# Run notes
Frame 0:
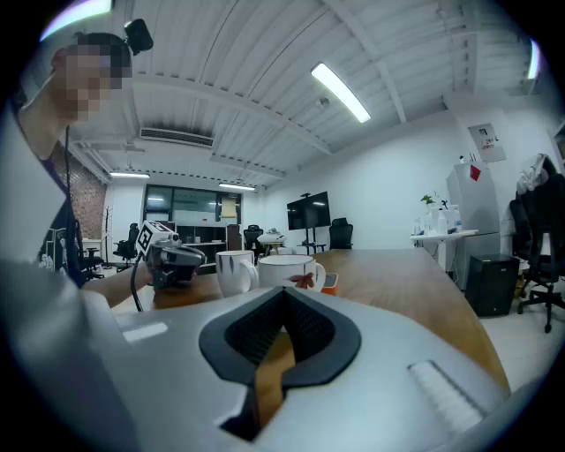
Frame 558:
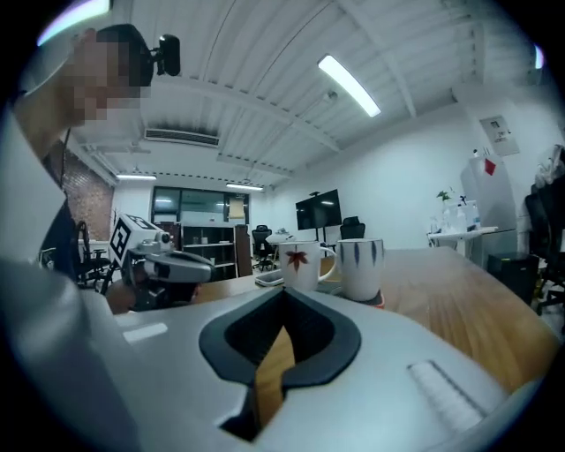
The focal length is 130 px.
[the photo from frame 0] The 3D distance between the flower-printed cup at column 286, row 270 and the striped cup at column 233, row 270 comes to 0.13 m.
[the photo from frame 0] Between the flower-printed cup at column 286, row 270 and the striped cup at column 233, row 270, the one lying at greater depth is the striped cup.
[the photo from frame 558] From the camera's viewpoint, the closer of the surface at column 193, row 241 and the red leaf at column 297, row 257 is the red leaf at column 297, row 257.
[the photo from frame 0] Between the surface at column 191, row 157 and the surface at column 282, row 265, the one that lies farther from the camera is the surface at column 191, row 157.
